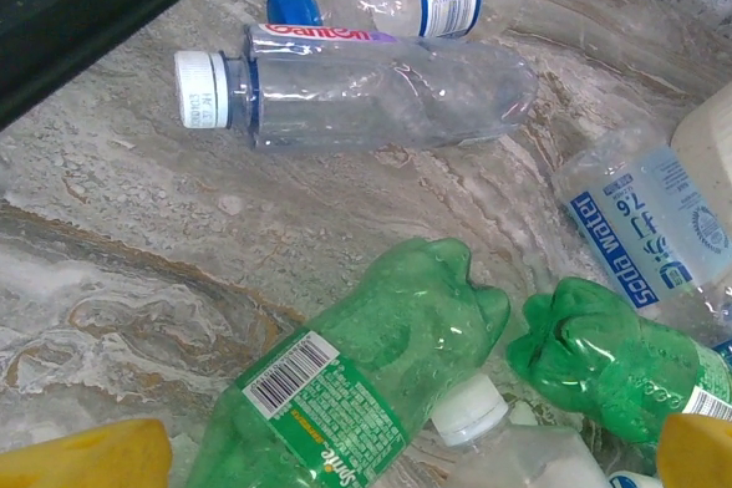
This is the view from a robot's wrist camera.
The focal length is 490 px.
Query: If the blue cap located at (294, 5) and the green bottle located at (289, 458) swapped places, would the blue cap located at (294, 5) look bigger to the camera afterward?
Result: yes
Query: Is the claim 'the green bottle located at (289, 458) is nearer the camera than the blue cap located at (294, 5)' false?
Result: no
